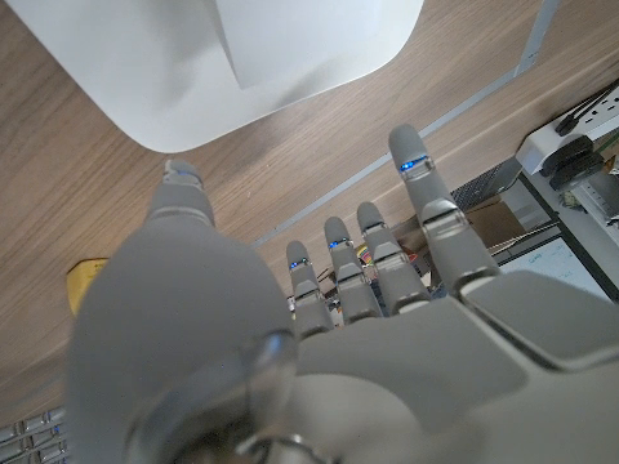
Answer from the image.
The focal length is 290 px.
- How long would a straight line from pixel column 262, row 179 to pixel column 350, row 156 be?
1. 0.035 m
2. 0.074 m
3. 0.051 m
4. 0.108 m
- 4. 0.108 m
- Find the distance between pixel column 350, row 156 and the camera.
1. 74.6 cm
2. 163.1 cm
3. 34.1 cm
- 3. 34.1 cm
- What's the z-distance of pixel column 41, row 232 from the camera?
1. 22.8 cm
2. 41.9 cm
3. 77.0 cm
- 1. 22.8 cm
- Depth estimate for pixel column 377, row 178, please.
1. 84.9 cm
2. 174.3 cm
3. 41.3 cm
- 3. 41.3 cm
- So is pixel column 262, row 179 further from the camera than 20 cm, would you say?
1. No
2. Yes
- 2. Yes
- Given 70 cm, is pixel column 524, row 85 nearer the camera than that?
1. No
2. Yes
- 2. Yes
